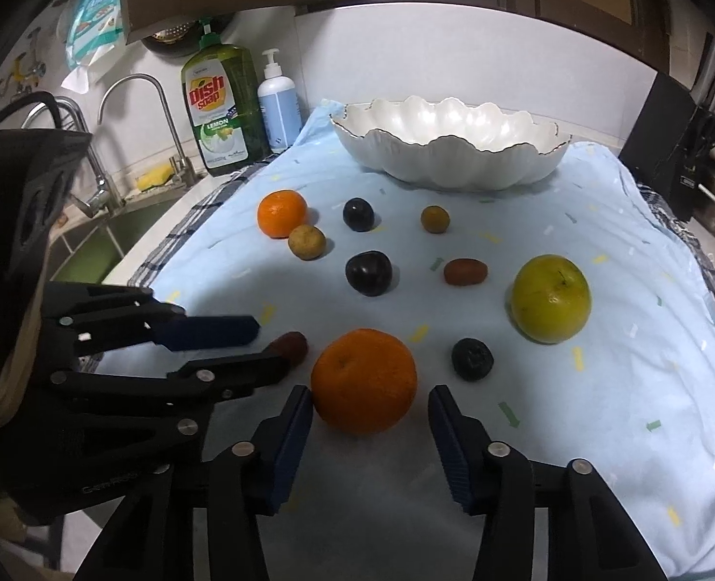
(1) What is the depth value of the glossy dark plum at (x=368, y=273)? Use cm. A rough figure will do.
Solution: 18 cm
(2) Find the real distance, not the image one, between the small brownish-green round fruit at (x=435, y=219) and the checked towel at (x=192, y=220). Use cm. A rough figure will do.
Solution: 27 cm
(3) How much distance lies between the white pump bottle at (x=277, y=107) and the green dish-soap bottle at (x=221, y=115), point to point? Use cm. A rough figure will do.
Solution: 9 cm
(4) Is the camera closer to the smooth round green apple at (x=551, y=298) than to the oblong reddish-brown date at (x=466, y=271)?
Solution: Yep
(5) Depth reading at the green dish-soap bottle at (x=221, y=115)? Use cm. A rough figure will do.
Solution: 36 cm
